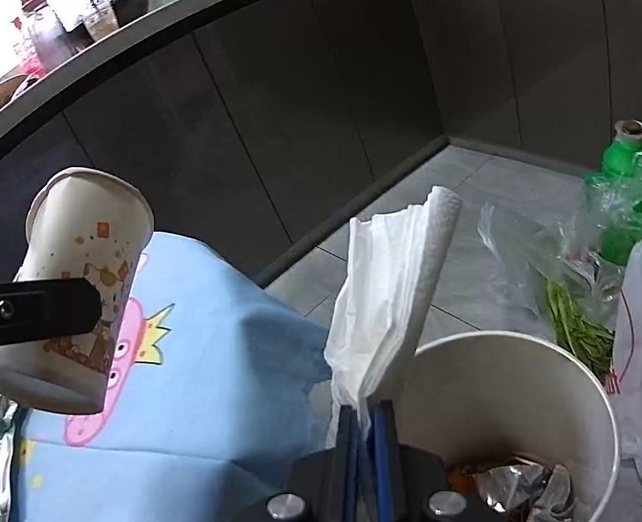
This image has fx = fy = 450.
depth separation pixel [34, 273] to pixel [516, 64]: 958mm
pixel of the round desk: not in frame
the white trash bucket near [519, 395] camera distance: 362mm
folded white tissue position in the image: [388, 284]
